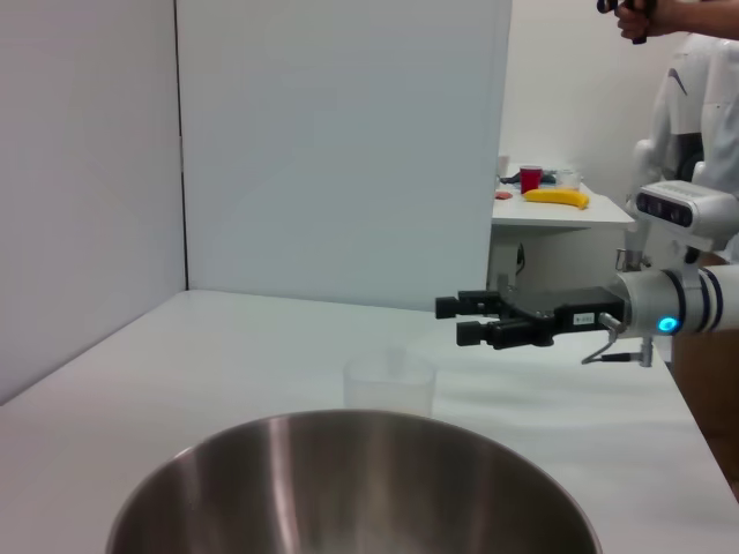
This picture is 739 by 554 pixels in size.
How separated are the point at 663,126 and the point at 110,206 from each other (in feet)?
5.948

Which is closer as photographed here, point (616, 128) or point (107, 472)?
point (107, 472)

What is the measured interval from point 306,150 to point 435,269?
217 mm

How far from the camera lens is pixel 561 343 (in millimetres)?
800

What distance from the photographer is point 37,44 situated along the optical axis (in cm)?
60.3

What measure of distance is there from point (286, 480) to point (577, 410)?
1.114 feet

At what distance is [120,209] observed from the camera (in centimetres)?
76.3

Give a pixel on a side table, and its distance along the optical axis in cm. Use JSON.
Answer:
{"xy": [560, 208], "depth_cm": 196.1}

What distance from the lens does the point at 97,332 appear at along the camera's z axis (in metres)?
0.749

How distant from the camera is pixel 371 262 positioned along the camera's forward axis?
88.9 cm

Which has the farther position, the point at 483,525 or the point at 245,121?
the point at 245,121

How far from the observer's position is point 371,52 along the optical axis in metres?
0.807

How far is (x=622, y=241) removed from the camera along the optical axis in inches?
91.62

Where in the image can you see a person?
[700, 16]

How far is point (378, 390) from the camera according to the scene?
0.510 metres

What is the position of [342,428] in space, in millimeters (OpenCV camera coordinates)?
(-11, 88, 414)

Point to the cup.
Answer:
(390, 384)

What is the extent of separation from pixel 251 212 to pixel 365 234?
0.492 feet

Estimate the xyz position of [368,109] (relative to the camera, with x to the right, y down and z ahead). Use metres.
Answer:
(0.008, -0.201, 0.828)
